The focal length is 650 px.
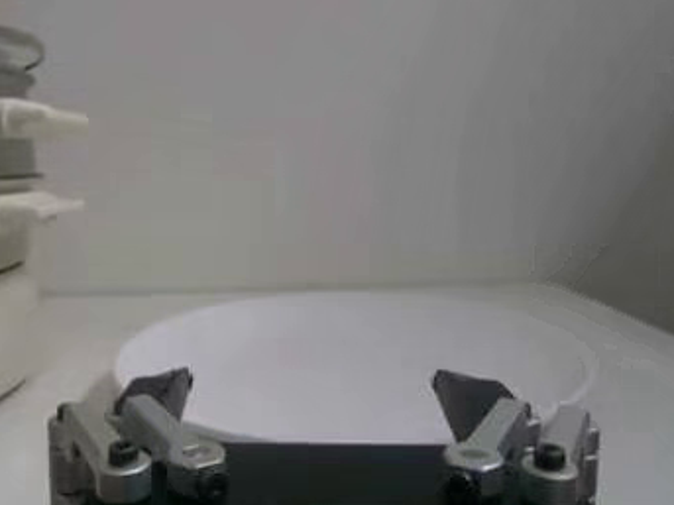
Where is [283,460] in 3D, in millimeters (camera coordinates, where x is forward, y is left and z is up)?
(161, 14, -52)

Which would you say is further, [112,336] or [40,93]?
[40,93]

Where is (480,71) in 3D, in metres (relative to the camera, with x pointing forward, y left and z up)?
(0.764, -0.167, 0.213)

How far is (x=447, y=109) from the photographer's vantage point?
0.767 meters

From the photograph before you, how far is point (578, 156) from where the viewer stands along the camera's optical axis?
2.639 ft

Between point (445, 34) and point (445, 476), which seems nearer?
point (445, 476)

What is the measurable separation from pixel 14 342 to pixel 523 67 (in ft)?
2.056

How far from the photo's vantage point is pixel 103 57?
695 millimetres

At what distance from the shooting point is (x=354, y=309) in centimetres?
61.4

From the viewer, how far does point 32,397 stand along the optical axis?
0.426 m

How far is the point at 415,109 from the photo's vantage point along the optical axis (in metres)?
0.761

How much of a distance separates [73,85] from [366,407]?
50.7cm

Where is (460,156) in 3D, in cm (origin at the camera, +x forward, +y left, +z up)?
(78.1, -14.6, 11.6)

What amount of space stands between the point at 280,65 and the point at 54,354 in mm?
401

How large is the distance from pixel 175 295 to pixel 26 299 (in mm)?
306

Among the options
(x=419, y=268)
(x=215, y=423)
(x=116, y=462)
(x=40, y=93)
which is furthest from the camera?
(x=419, y=268)

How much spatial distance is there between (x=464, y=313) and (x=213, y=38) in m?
0.406

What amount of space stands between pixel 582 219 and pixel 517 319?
319 millimetres

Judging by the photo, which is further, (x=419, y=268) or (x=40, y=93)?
(x=419, y=268)

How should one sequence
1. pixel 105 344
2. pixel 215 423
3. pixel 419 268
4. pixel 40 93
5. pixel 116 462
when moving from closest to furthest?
pixel 116 462 → pixel 215 423 → pixel 105 344 → pixel 40 93 → pixel 419 268

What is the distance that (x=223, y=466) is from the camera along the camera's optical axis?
0.148 meters

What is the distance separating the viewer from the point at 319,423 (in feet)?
1.292

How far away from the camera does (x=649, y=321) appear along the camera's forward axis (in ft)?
2.828
